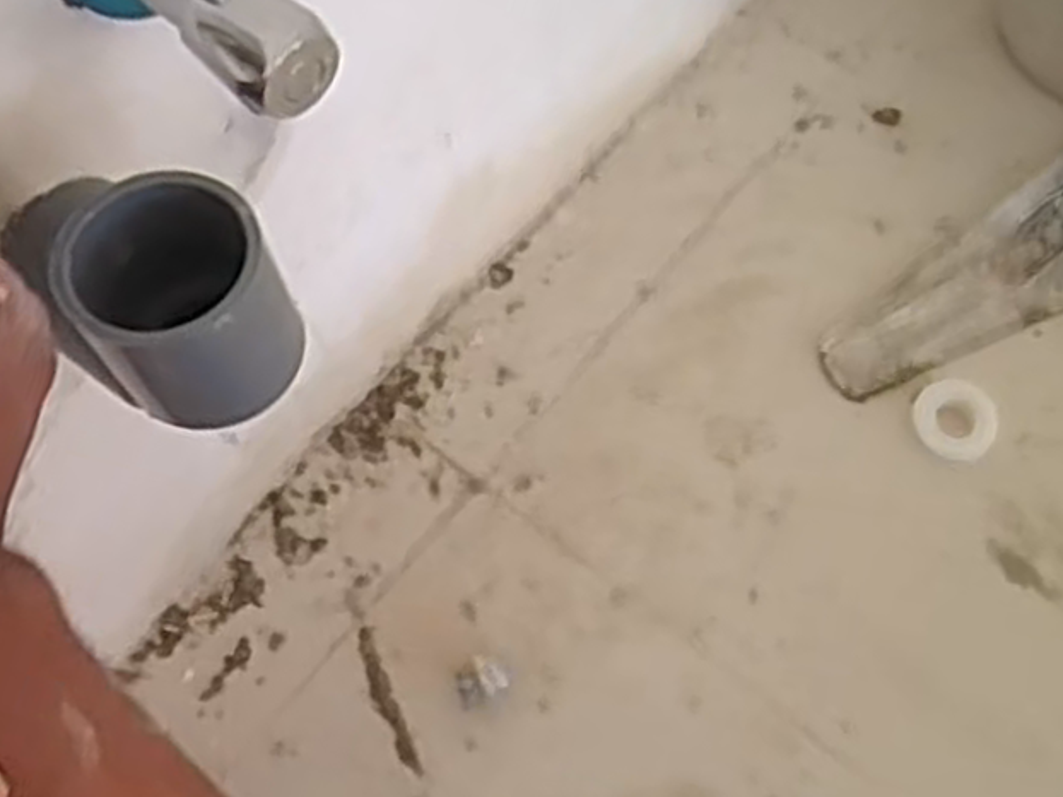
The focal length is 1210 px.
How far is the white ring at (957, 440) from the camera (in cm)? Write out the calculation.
Endpoints: (911, 420), (999, 420)
Physical size ~ 5.3 cm
Size in the image = 999 - 911 = 88 px
Distance = focal length * physical size / size in the image = 1210 * 5.3 / 88 = 72.9 cm
